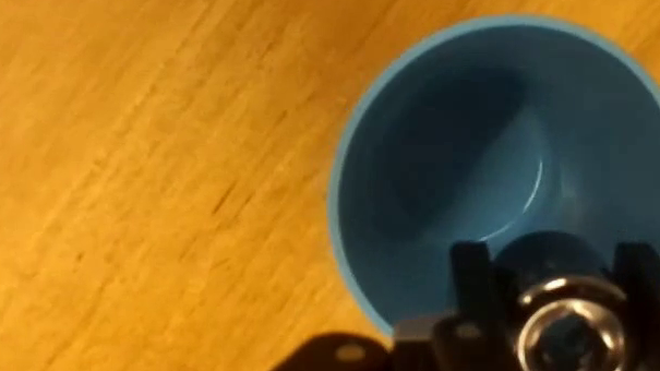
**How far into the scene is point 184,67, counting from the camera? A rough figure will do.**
25 centimeters.

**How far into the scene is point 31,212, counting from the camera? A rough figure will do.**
26 centimeters.

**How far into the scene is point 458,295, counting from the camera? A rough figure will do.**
14 centimeters.

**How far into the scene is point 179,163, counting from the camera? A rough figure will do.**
25 centimeters.

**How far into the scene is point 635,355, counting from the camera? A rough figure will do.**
14 centimeters.

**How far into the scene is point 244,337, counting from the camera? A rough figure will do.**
26 centimeters.

